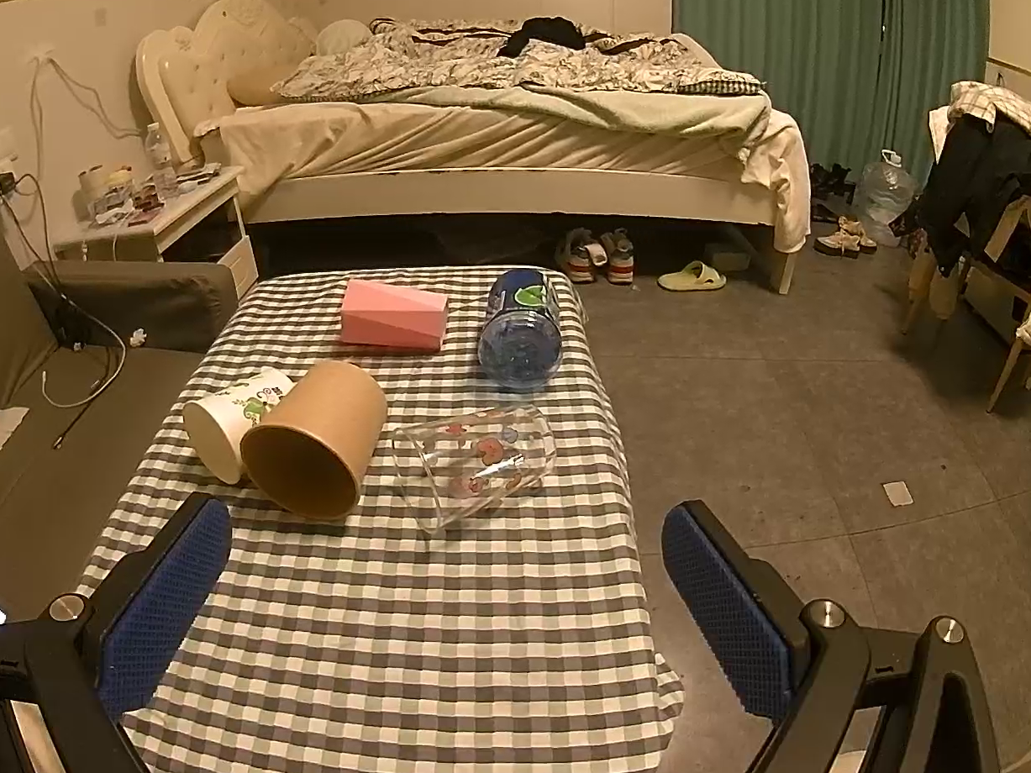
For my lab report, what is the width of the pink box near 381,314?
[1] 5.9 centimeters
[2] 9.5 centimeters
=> 1
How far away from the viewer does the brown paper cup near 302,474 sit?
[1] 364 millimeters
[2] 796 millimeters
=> 1
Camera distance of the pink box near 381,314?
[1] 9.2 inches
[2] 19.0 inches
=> 2
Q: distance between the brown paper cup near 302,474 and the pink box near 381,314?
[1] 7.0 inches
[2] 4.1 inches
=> 1
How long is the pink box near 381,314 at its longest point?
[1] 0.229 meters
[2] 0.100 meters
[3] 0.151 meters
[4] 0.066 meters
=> 2
